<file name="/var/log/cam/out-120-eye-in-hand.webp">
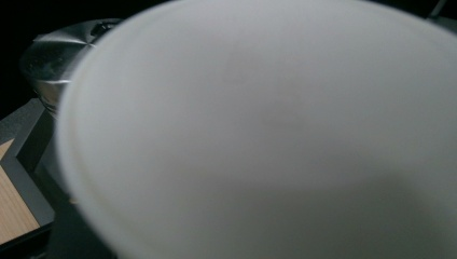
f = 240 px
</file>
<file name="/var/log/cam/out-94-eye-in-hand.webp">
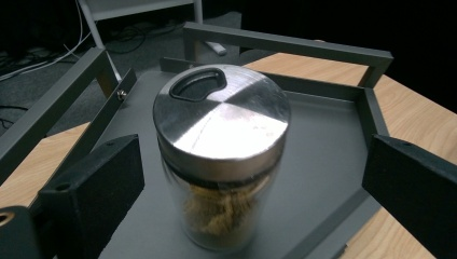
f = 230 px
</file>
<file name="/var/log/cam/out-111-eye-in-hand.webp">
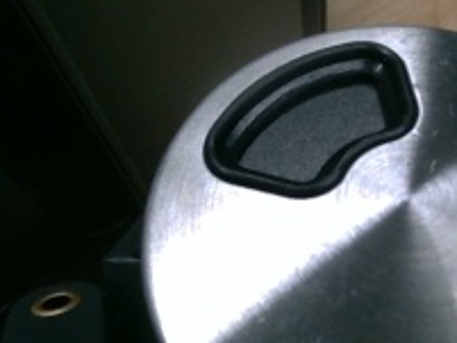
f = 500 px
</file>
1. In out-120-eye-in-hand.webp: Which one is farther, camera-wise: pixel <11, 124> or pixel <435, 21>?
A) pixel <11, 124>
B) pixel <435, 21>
B
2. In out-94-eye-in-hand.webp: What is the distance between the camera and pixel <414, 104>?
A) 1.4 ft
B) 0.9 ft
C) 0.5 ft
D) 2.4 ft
A
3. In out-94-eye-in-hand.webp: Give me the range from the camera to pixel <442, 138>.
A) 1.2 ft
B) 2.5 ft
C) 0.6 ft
A
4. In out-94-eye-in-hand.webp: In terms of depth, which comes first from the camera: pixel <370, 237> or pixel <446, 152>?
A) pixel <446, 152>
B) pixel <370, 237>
B
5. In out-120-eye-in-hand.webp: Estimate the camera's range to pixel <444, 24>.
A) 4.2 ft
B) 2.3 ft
A
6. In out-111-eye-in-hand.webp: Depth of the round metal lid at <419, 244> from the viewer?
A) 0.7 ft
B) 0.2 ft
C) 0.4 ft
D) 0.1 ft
B
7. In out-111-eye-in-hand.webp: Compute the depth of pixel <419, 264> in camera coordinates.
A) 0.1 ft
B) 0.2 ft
B
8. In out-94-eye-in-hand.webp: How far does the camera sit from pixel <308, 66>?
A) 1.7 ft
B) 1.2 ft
A
